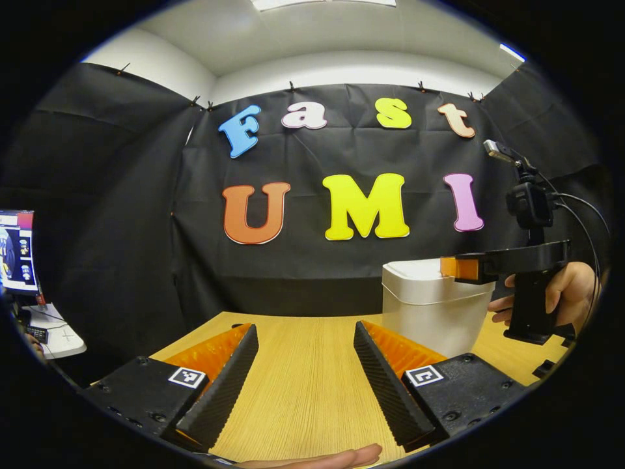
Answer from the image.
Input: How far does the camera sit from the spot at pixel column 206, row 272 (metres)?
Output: Around 0.797 m.
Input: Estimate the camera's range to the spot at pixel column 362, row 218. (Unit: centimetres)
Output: Close to 80.6 cm.
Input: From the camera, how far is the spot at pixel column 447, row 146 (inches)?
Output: Approximately 30.5 in.
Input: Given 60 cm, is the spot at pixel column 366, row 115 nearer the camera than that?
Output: nope
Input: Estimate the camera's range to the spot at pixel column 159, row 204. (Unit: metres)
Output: 0.727 m.
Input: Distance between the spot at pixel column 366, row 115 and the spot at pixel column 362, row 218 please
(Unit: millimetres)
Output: Looks like 599 mm.
